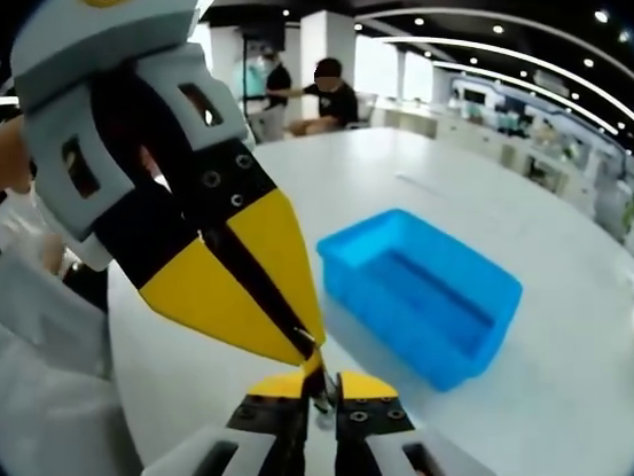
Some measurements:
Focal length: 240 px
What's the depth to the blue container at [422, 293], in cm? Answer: About 23.5 centimetres from the camera.
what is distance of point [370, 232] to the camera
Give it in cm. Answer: I'd say 25.7 centimetres.
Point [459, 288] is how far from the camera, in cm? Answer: It's roughly 22.5 centimetres from the lens.
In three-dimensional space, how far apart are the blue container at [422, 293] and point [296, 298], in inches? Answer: Estimated: 8.1 inches.
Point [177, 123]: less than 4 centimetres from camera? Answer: No.
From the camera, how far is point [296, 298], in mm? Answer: That's 70 millimetres.
